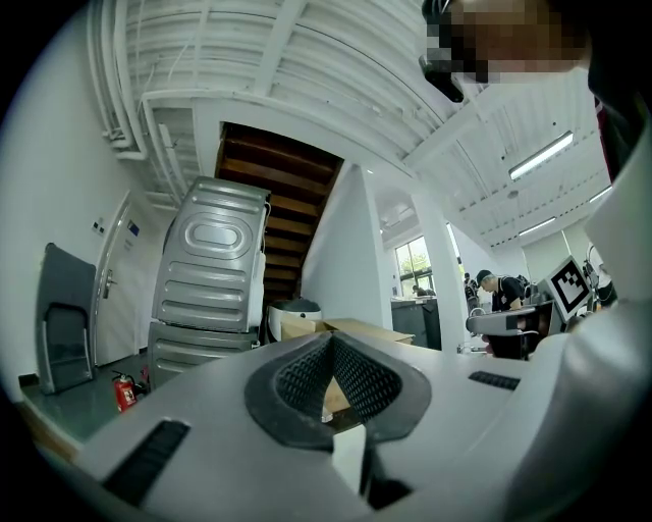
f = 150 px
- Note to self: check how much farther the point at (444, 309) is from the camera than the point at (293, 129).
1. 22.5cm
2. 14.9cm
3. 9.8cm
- 1
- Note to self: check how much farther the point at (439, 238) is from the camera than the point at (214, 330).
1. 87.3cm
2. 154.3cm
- 1
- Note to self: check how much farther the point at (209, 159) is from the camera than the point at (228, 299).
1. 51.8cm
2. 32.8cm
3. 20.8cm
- 1
